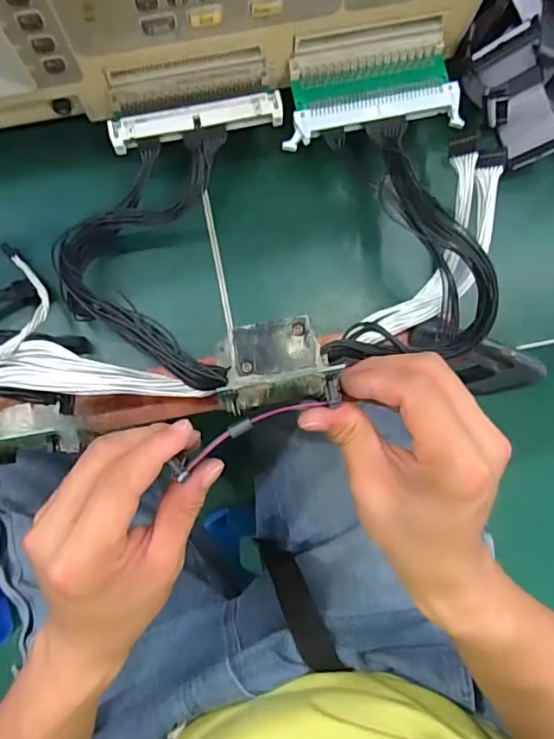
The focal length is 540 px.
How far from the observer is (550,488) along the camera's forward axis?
1.13 m

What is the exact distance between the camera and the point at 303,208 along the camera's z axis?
13.97 inches

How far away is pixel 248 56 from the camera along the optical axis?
0.31m

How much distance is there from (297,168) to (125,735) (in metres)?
0.42

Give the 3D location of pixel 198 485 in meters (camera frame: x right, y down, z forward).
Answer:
(-0.042, 0.061, 0.283)

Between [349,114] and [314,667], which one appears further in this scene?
[314,667]

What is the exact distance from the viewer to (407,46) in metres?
0.32

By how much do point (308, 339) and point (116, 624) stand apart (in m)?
0.17

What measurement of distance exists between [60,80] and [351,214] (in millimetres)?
185

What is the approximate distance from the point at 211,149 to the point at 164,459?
17.8 cm

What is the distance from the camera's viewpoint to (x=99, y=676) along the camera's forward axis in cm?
28.9

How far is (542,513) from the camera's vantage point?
3.726 feet

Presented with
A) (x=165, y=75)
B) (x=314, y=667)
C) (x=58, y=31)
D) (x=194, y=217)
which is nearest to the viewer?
(x=58, y=31)

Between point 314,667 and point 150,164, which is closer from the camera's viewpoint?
point 150,164

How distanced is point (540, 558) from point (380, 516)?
1.05 m

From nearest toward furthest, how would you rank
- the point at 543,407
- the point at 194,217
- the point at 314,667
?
1. the point at 194,217
2. the point at 314,667
3. the point at 543,407

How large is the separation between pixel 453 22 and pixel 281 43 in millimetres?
102

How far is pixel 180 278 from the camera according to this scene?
348 millimetres

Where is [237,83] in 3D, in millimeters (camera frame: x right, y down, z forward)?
(-23, -169, 317)

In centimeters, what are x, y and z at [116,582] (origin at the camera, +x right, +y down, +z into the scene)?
(-7.7, 10.2, 25.7)

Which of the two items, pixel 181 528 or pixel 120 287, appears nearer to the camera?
pixel 181 528

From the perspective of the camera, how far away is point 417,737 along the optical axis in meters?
0.35

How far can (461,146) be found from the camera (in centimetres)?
32.0
